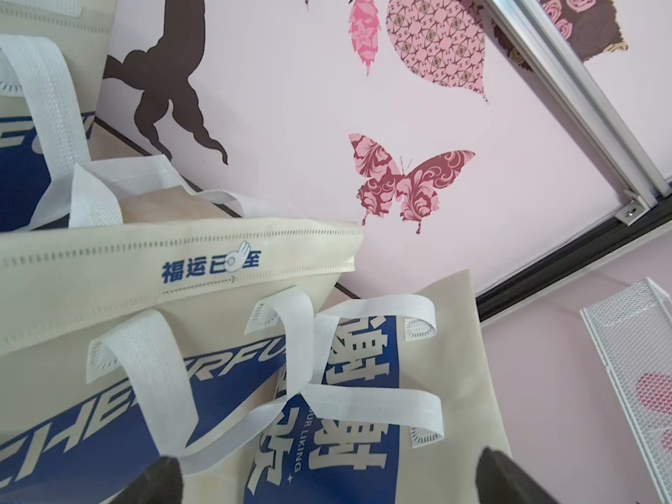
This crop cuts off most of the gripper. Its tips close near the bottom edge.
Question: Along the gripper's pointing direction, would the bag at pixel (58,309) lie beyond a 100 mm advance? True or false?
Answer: false

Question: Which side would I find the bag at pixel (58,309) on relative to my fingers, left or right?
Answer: left

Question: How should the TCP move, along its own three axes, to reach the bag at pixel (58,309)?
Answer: left by 99 mm, up by 20 mm, forward by 45 mm

